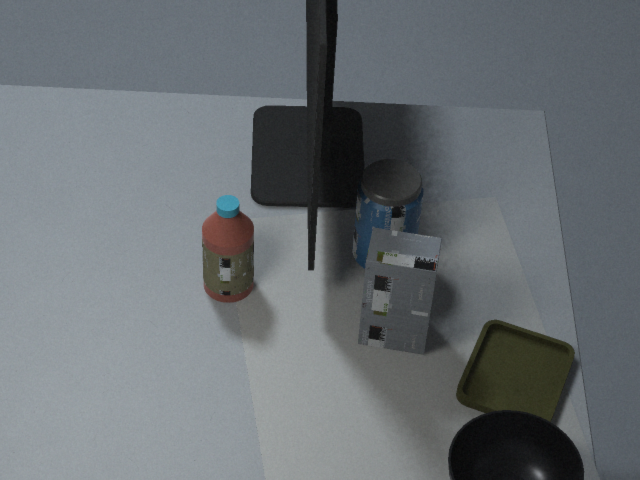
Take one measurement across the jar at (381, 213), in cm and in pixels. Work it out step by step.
Actual span ≈ 8.5 cm
Edges: (356, 211), (419, 217)
Span in the image = √((419 − 356)² + (217 − 211)²) = 63 px
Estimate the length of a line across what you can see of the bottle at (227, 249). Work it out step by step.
Actual span ≈ 6.7 cm
Edges: (202, 249), (253, 249)
Span in the image = 253 − 202 = 51 px
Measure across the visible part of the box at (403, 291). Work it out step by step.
Actual span ≈ 8.7 cm
Edges: (364, 285), (432, 296)
Span in the image = √((432 − 364)² + (296 − 285)²) = 69 px
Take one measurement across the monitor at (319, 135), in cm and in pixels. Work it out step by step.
Actual span ≈ 16.8 cm
Edges: (253, 135), (362, 135)
Span in the image = 362 − 253 = 109 px
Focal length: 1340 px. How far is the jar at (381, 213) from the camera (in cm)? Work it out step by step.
Distance = focal length × actual span / span in the image = 1340 × 8.5 / 63 = 180.8 cm
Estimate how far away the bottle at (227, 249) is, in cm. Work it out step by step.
Distance = focal length × actual span / span in the image = 1340 × 6.7 / 51 = 176.0 cm
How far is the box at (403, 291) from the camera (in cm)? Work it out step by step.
Distance = focal length × actual span / span in the image = 1340 × 8.7 / 69 = 169.0 cm
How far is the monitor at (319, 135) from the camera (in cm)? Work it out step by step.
Distance = focal length × actual span / span in the image = 1340 × 16.8 / 109 = 206.5 cm
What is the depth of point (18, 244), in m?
1.880
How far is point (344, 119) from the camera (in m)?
2.083
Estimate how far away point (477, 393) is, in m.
1.725
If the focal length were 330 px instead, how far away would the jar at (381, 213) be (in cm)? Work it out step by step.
Distance = focal length × actual span / span in the image = 330 × 8.5 / 63 = 44.5 cm
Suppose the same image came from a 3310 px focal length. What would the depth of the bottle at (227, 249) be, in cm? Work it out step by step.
Distance = focal length × actual span / span in the image = 3310 × 6.7 / 51 = 434.8 cm
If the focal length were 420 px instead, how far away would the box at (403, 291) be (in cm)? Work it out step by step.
Distance = focal length × actual span / span in the image = 420 × 8.7 / 69 = 53.0 cm
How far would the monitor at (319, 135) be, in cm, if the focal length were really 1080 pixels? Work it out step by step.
Distance = focal length × actual span / span in the image = 1080 × 16.8 / 109 = 166.5 cm
